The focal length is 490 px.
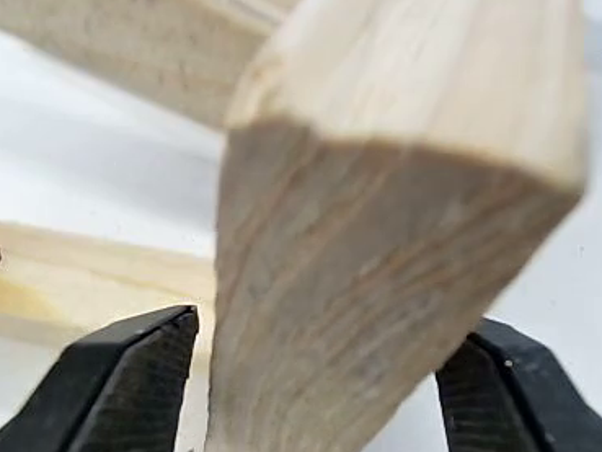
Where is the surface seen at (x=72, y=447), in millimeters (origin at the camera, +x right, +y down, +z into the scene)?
(-27, 26, 56)

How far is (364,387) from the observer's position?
69 millimetres

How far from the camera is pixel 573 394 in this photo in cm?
6.1

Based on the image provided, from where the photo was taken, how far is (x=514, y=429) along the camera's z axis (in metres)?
0.058

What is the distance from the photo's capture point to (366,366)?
6.6 centimetres

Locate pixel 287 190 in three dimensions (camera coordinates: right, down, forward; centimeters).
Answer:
(-0.1, -0.4, 5.6)

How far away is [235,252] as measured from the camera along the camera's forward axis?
63 millimetres

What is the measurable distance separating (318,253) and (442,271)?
1.4 centimetres

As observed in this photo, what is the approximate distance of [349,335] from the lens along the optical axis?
6.3 cm

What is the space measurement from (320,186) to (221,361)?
0.128ft

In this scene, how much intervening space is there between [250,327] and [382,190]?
29mm

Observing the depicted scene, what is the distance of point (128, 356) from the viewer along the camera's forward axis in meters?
0.070

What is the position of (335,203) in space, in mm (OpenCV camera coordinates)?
(4, -2, 55)

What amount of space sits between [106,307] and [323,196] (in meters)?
0.123

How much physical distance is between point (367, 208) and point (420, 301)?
1.3 cm

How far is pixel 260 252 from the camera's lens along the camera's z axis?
0.201 feet

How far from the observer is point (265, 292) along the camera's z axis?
2.53 inches
